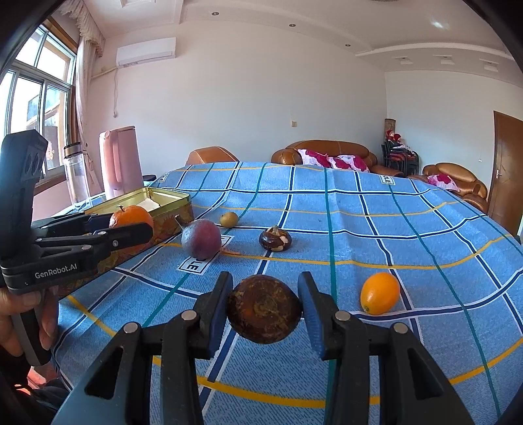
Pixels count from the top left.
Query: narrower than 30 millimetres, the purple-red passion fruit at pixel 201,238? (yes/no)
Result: No.
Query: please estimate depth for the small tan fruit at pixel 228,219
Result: 309 millimetres from the camera.
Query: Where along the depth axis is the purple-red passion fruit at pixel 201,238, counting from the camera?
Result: Somewhere near 219 millimetres.
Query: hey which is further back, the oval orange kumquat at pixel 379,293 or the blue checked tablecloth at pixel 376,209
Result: That's the blue checked tablecloth.
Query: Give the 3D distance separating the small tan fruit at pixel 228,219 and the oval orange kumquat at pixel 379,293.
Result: I get 236 millimetres.
